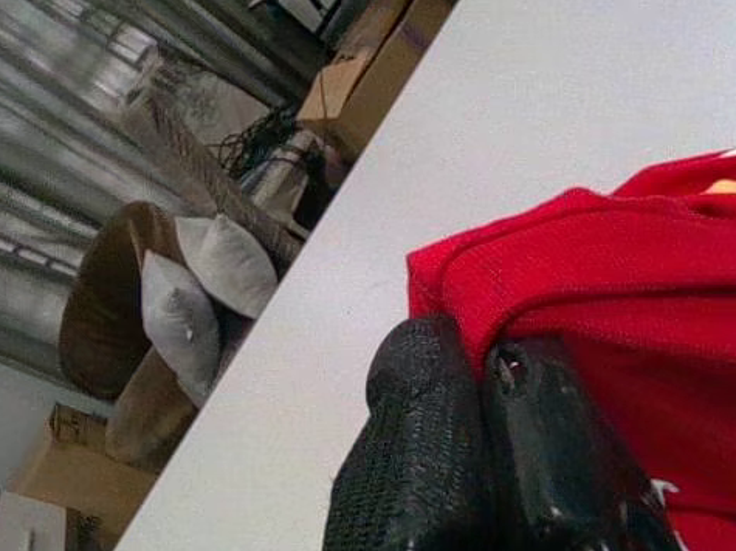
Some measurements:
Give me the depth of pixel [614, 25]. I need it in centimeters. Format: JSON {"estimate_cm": 42.8}
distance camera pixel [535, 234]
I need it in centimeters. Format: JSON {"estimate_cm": 10.0}
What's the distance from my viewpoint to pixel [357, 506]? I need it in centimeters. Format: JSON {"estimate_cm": 6.2}
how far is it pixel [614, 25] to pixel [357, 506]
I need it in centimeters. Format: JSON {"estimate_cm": 45.2}
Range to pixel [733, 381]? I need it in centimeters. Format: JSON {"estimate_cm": 10.2}
